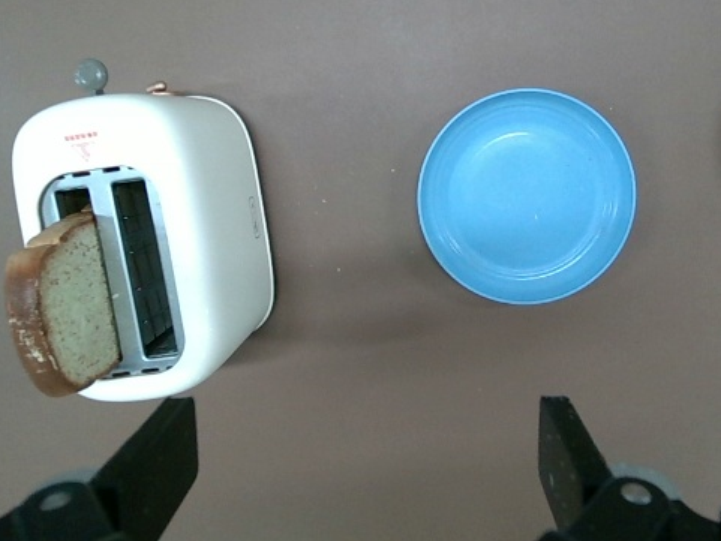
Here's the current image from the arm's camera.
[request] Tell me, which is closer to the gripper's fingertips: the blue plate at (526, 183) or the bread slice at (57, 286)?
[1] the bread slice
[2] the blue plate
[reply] 1
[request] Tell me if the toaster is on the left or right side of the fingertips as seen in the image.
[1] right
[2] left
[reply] 2
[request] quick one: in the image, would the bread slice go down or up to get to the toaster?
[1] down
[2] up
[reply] 2
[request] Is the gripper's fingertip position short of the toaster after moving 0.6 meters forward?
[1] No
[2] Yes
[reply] 1
